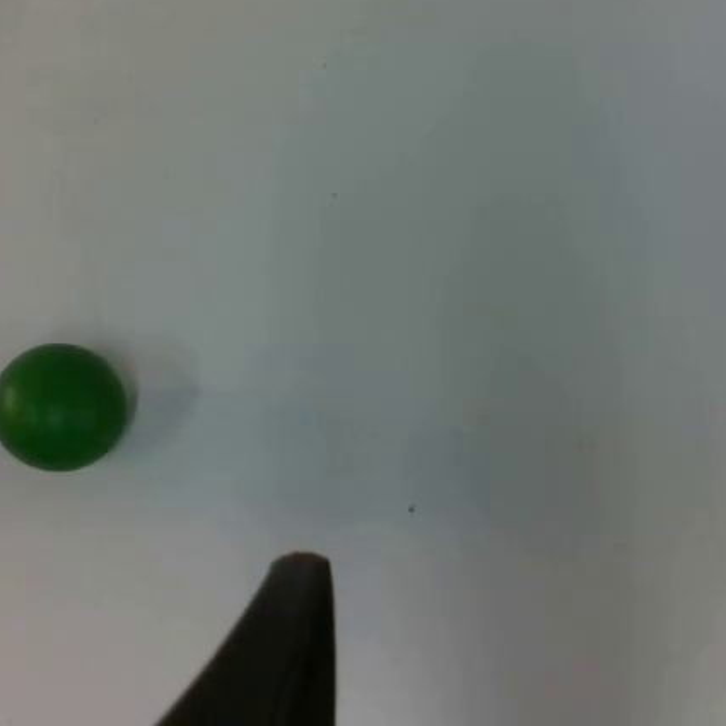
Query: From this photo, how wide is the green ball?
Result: Best guess: 4.4 cm.
